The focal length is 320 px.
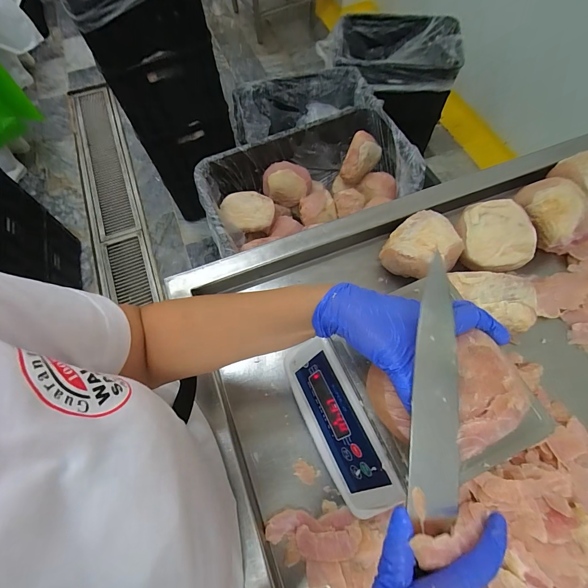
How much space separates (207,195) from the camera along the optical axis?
768 mm

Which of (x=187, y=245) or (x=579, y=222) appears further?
(x=187, y=245)

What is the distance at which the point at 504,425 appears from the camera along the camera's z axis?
268 mm

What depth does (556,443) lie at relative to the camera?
44.9 centimetres

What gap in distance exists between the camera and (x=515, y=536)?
383 millimetres

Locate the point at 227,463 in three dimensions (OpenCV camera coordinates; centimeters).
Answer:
(-8.5, 21.7, 41.6)

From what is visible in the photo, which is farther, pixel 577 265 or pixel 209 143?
pixel 209 143

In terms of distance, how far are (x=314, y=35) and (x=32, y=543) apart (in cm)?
285.0

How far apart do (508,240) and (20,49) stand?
266.1cm

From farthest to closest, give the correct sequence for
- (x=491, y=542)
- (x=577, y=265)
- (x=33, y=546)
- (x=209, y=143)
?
(x=209, y=143) > (x=577, y=265) > (x=491, y=542) > (x=33, y=546)

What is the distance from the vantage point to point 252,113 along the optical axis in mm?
1324

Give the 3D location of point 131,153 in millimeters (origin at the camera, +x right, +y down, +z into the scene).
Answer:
(-906, -782, 1813)

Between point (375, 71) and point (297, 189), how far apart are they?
0.952m

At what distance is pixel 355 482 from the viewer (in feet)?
1.310

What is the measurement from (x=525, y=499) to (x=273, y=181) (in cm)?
79.2

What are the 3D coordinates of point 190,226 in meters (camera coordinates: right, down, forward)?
(-0.515, -0.332, 1.609)

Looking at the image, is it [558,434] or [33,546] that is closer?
[33,546]

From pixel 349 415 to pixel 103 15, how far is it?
112.2cm

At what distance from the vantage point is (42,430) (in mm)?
175

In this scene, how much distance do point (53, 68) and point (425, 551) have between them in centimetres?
289.0

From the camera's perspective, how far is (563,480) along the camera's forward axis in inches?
16.32

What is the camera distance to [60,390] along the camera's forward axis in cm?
19.1

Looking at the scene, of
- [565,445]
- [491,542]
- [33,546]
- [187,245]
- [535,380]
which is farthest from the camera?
[187,245]
